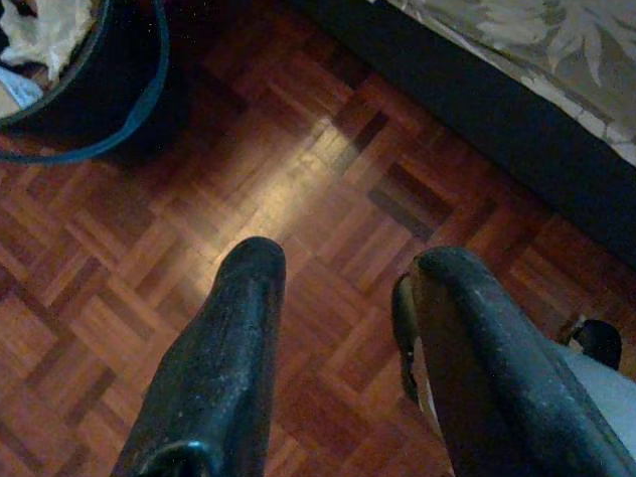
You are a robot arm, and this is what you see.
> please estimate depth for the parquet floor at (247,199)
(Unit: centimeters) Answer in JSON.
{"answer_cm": 69.6}
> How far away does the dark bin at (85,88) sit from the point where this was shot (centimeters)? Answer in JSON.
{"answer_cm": 44.8}
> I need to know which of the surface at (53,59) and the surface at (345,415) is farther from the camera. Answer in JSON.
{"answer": "surface at (345,415)"}
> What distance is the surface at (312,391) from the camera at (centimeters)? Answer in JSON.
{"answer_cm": 65.9}
